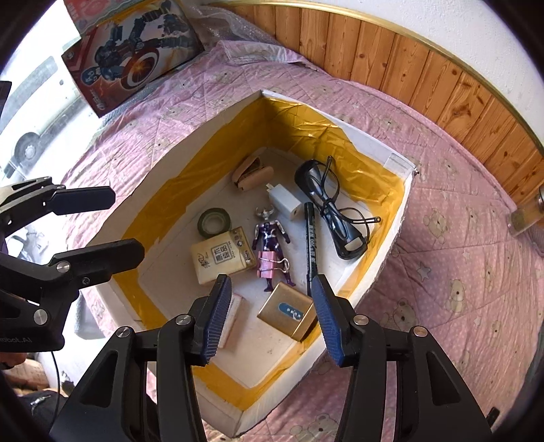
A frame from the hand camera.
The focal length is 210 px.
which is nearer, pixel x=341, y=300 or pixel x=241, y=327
pixel x=341, y=300
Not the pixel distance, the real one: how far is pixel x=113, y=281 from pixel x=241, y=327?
16.0 centimeters
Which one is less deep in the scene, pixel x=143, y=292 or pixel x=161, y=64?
pixel x=143, y=292
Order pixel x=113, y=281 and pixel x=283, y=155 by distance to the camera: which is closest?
pixel x=113, y=281
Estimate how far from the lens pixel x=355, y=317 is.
7.5 centimeters
